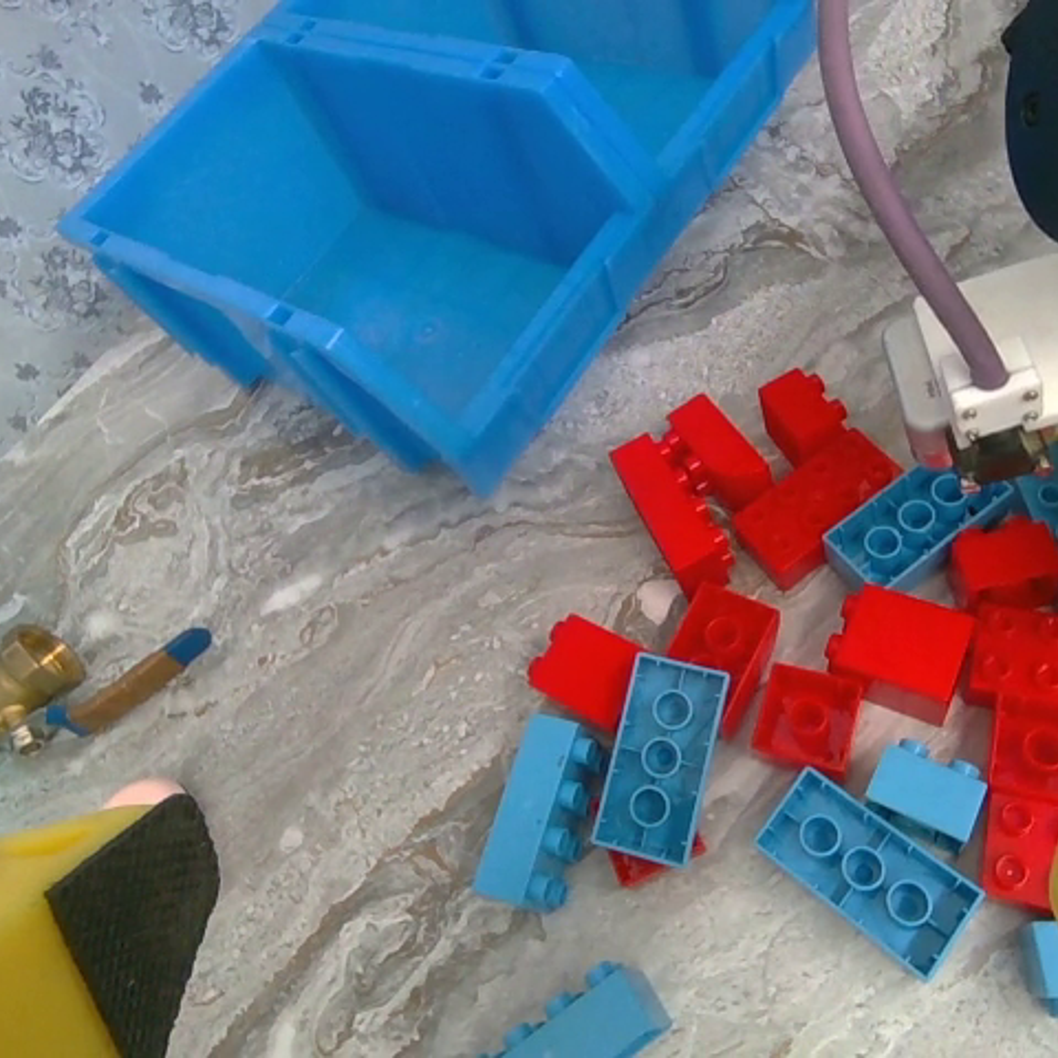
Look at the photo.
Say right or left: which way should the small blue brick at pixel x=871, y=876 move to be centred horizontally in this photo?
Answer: left
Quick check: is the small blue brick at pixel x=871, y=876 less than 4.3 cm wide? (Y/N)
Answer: Y.
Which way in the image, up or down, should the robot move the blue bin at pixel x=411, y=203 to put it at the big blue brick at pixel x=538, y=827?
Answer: down
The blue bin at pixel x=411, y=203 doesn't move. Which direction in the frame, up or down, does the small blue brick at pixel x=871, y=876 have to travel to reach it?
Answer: up
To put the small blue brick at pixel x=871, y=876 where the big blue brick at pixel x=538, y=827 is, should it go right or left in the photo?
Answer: left
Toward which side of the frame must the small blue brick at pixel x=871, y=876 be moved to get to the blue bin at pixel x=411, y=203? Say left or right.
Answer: left
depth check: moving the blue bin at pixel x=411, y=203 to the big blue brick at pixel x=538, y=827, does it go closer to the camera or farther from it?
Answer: closer
